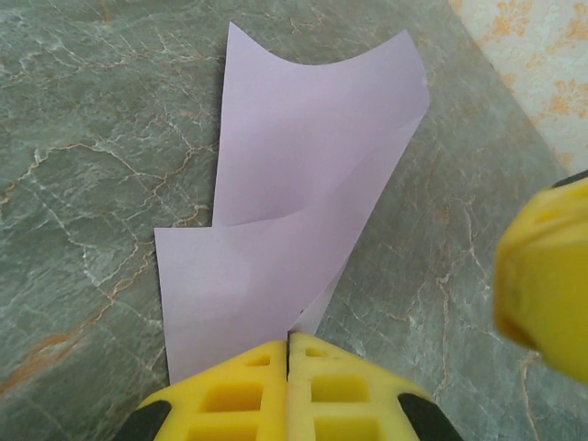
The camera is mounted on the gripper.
### How much distance lies between the point at <316, 258> and the point at <427, 294>, point to point (m)? No need to be exact.
roughly 0.06 m

### Roughly how far is the point at <446, 316> from the point at <201, 209> in the actual scene (m)? No need to be exact.
roughly 0.12 m

### What's the distance from my viewpoint to the point at <212, 16> (m)? No need to be exact.
roughly 0.16 m

### If I'm looking through this camera, how far away is the point at <316, 258> (m)? No need to be exact.
roughly 0.14 m

### Work out how far the point at <427, 294> is from the camera's viewpoint. Report lengths in m. No need to be exact.
roughly 0.17 m

